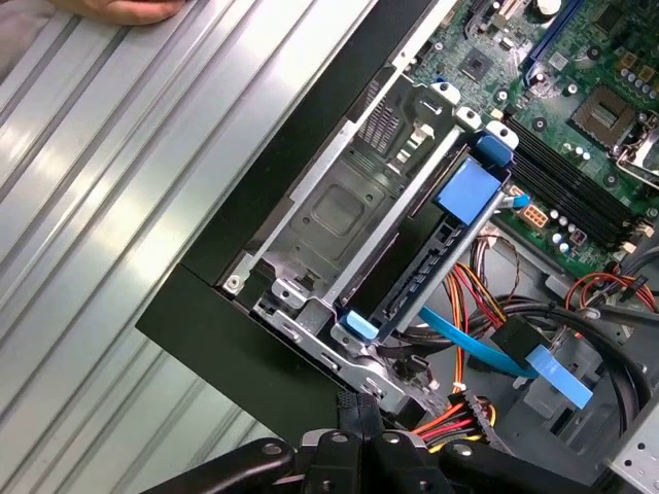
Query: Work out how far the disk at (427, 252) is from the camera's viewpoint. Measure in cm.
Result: 19.9cm
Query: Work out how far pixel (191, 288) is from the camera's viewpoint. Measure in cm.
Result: 17.9cm
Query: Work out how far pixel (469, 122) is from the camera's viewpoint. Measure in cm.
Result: 19.3cm
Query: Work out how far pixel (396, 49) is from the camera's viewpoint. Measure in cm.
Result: 18.0cm
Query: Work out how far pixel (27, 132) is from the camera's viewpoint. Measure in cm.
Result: 35.0cm
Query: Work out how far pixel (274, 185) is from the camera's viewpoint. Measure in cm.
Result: 17.8cm
